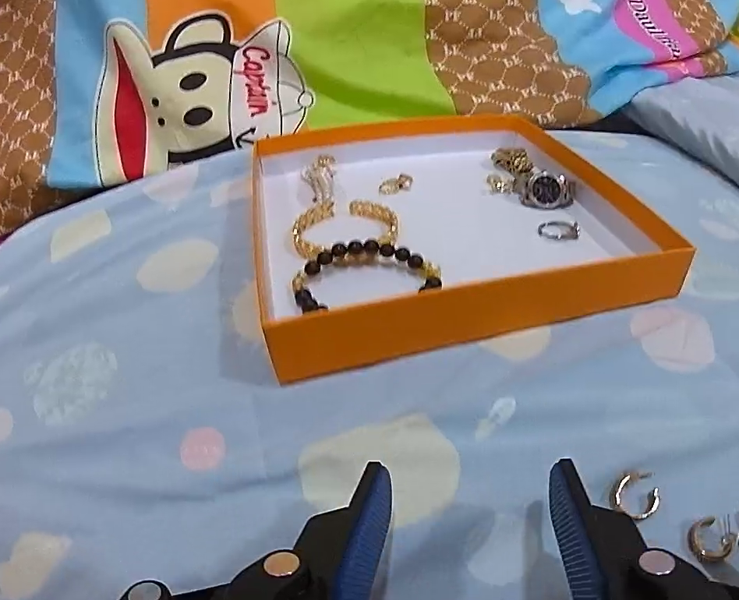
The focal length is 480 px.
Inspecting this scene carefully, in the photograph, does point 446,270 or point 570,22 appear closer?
point 446,270

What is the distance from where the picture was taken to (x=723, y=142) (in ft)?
1.097

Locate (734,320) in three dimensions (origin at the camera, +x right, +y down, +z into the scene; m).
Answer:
(0.190, 0.007, 0.199)

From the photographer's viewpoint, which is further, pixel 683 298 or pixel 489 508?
pixel 683 298

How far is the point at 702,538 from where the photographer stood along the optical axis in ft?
0.390

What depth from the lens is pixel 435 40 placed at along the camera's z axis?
0.449 metres

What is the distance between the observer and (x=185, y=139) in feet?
1.317

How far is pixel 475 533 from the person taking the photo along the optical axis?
13.6 cm

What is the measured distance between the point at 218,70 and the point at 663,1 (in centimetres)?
61.1

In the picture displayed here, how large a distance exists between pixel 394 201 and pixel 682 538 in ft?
0.813

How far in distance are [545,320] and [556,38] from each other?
41.7cm

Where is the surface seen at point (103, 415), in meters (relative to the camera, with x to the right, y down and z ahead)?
(-0.120, 0.046, 0.185)

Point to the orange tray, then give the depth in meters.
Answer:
(468,309), 0.187 meters

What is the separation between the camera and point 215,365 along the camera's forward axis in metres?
0.203

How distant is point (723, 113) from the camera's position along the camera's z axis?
0.387 meters

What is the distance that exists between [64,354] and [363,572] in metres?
0.209

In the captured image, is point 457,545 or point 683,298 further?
point 683,298

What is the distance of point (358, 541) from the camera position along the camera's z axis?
0.087m
